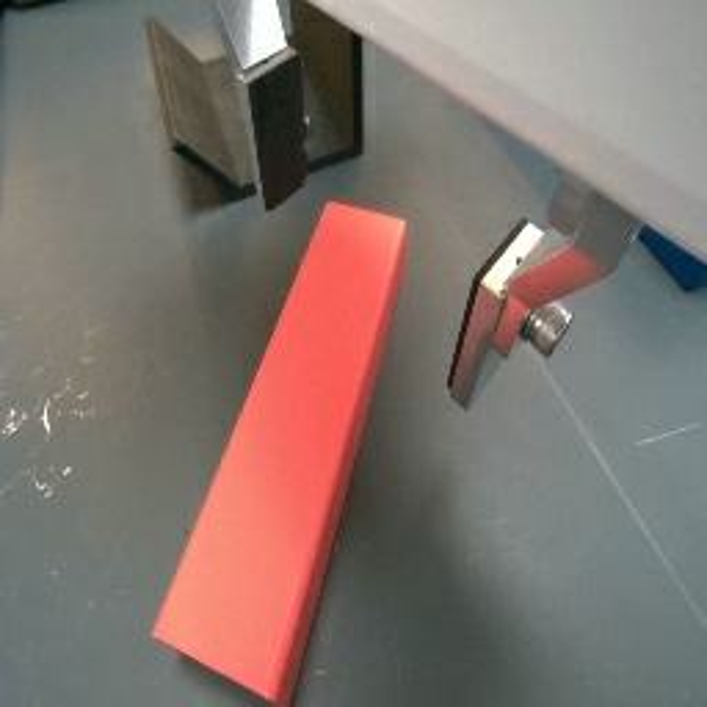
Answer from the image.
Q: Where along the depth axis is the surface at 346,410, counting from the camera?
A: 15.4 cm
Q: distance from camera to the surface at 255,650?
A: 12.0 cm
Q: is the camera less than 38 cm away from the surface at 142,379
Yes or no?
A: yes
